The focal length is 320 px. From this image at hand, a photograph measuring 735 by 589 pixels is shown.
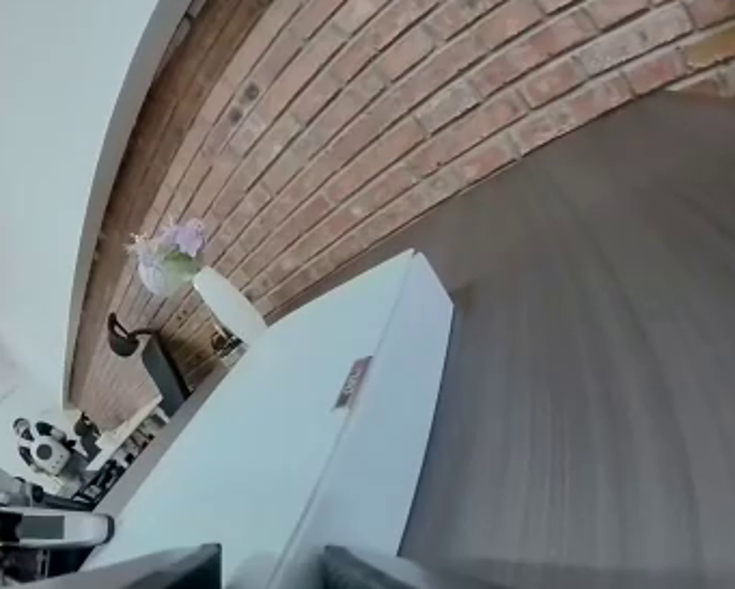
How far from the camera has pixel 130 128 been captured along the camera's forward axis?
2.426ft

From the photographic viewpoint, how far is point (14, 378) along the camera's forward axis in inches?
95.47

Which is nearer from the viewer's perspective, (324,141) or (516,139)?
(516,139)

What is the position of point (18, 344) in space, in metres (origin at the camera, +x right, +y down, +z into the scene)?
(-3.240, 0.234, 1.936)

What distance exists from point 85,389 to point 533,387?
11.032 ft

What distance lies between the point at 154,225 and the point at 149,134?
313 mm

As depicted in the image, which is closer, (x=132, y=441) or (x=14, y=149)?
(x=14, y=149)

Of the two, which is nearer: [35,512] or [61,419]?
[35,512]

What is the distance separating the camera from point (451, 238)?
1.624ft

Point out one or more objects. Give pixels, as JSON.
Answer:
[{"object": "brick wall", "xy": [501, 33]}]

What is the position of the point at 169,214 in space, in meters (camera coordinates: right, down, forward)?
(-0.608, -0.290, 0.935)

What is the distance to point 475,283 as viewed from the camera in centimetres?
33.1

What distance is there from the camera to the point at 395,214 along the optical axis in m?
0.755

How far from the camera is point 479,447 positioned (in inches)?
6.33

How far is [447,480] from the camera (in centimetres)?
15.2

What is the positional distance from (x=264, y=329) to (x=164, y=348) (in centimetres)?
70.6

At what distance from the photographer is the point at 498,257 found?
345 mm

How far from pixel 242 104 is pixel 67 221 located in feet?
2.607
